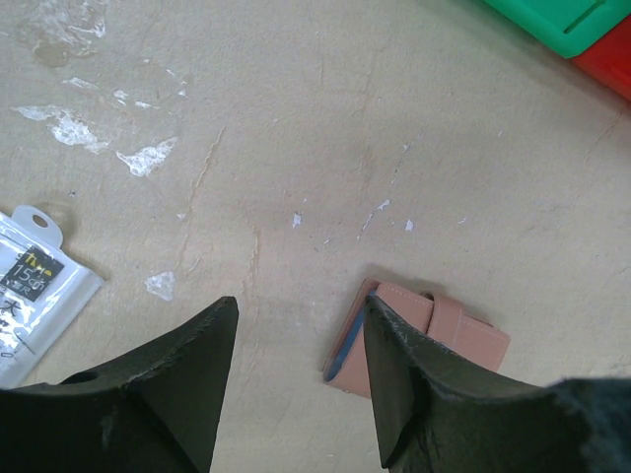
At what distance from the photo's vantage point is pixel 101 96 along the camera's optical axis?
0.190 m

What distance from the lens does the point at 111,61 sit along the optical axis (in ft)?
0.617

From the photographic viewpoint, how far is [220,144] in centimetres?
20.7

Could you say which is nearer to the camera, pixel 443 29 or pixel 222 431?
pixel 443 29

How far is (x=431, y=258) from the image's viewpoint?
0.249m

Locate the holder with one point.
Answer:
(406,320)

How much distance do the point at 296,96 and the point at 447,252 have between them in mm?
136

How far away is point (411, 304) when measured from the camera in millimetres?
231

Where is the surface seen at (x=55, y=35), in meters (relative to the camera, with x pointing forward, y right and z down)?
(0.181, -0.126, -0.097)

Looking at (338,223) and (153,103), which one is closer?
(153,103)

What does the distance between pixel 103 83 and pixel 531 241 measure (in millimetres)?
276

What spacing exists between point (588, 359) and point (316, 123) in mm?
277

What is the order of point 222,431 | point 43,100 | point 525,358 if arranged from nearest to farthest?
point 43,100
point 222,431
point 525,358

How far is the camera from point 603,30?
195 millimetres

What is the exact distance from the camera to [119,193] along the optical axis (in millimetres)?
202

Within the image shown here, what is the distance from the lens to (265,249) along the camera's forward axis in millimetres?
225

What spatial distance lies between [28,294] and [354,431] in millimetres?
217

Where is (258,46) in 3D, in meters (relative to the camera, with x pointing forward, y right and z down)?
(0.200, -0.032, -0.102)
